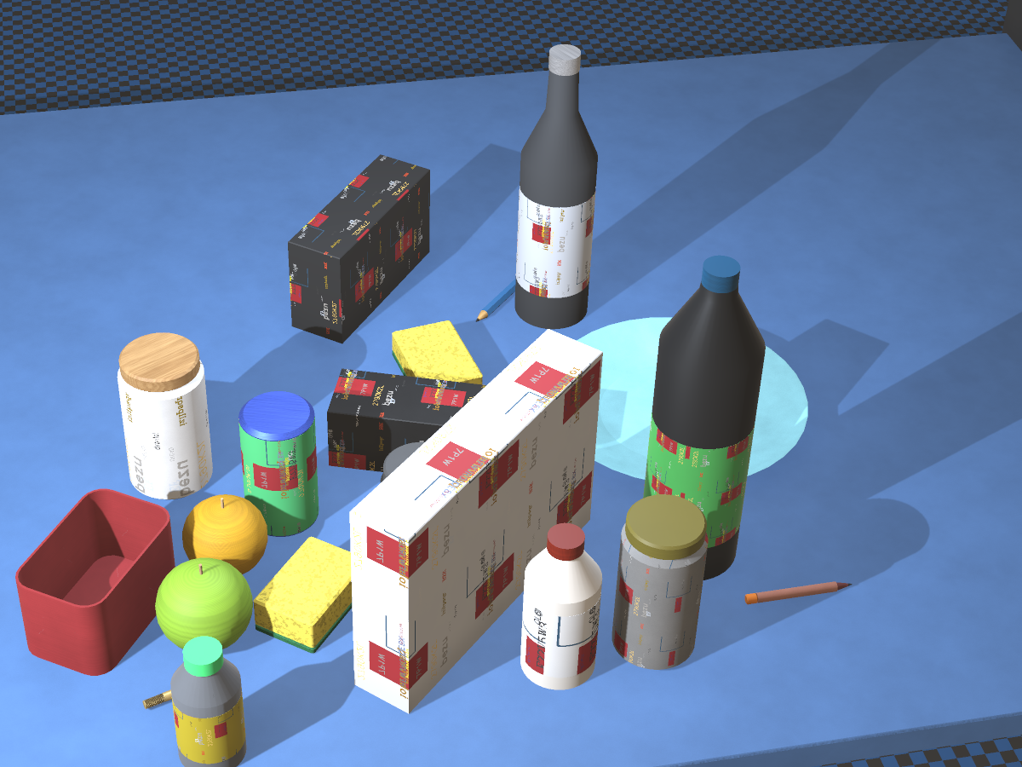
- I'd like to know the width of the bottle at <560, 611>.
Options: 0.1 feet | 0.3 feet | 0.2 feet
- 0.2 feet
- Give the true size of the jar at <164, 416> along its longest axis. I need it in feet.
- 0.5 feet
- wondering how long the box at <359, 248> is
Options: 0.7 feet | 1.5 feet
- 0.7 feet
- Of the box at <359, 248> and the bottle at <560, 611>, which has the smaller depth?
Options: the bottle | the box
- the bottle
